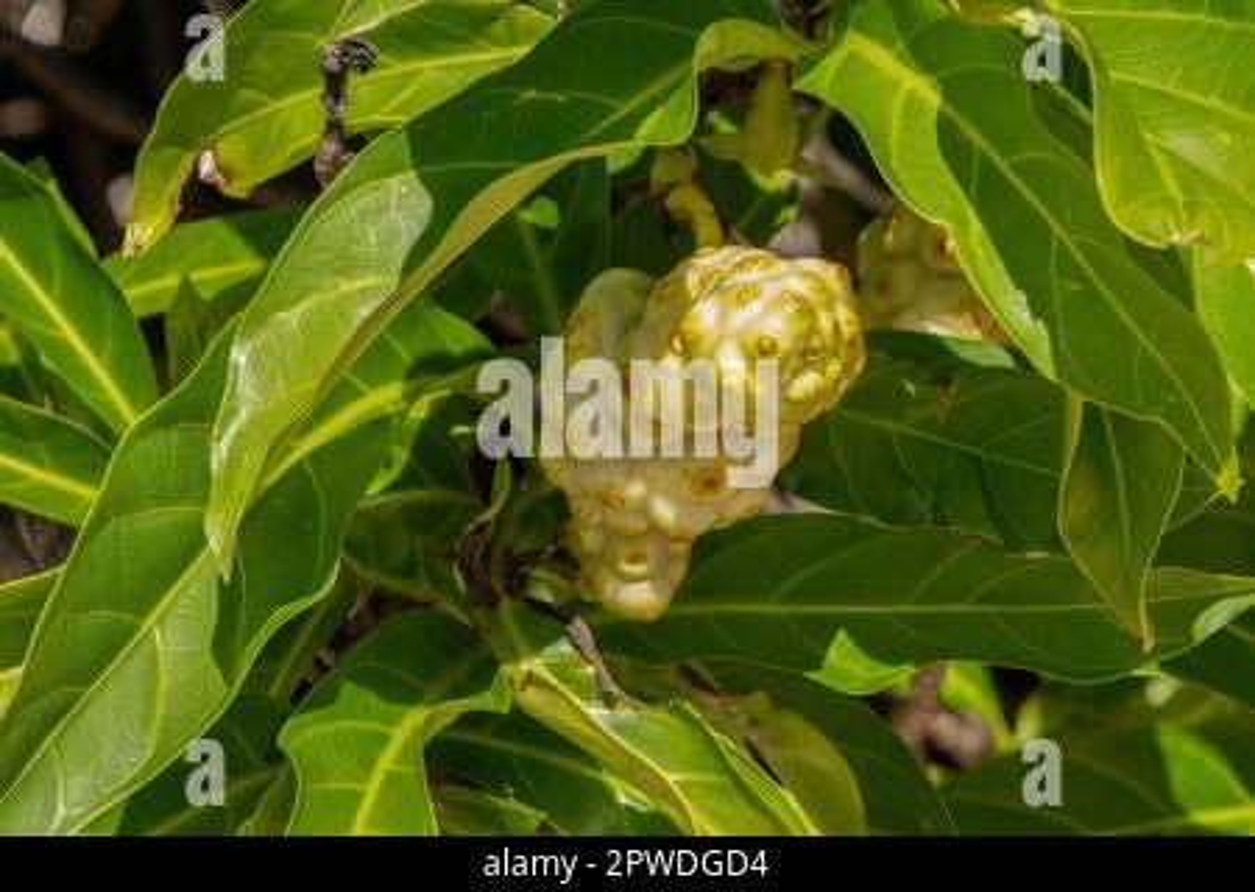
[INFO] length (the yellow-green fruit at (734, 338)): 9 cm.
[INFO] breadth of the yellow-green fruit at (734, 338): 6 cm.
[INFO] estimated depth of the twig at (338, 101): 93 cm.
